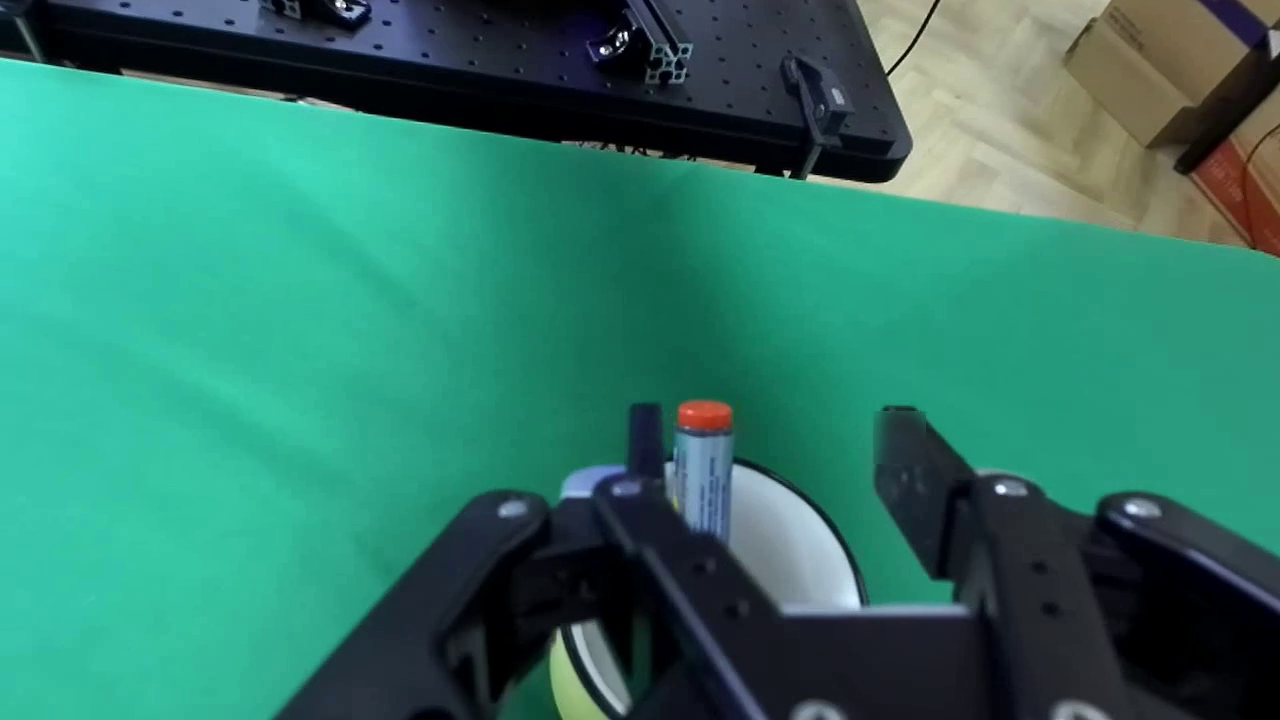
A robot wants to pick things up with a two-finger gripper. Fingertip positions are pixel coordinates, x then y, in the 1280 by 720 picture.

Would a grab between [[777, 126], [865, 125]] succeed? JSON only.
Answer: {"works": true}

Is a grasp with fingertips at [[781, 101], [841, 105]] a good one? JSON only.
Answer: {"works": true}

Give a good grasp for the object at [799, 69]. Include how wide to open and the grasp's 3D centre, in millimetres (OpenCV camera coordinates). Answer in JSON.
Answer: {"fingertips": [[767, 63], [854, 133]], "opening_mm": 90, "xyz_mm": [120, -193, 533]}

